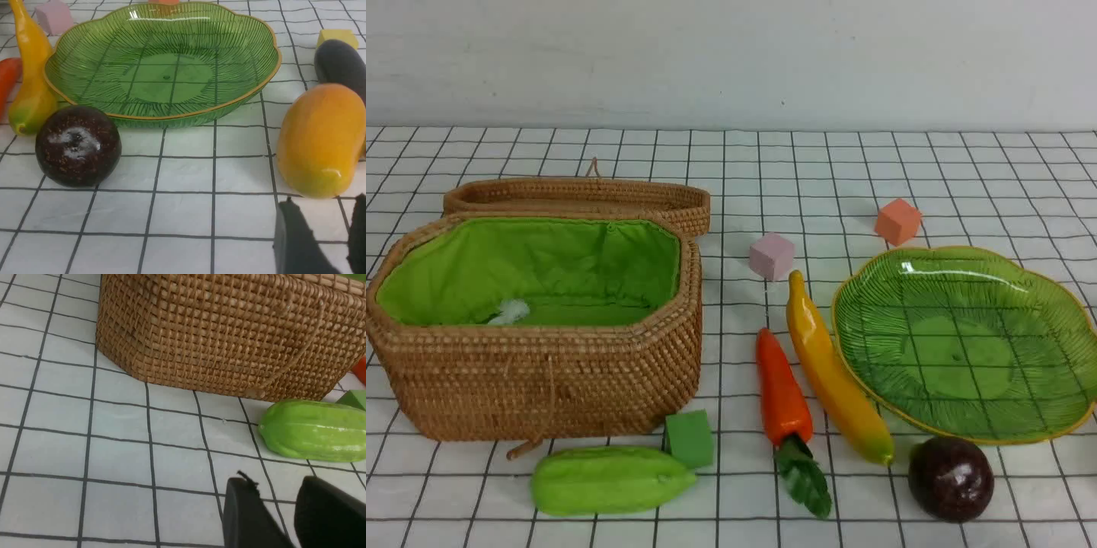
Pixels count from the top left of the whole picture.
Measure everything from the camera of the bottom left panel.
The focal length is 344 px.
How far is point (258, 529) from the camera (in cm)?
8.4
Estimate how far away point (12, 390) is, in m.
0.269
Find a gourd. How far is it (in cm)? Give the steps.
Position in the image: (322, 430)
Edges: (318, 460), (323, 402)
Apparent size = √((323 − 318)² + (460 − 402)²) = 58 px
True size ≈ 4.8 cm
Distance from the camera = focal length × true size / apparent size = 344 × 4.8 / 58 = 28.5 cm
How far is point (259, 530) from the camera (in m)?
0.083
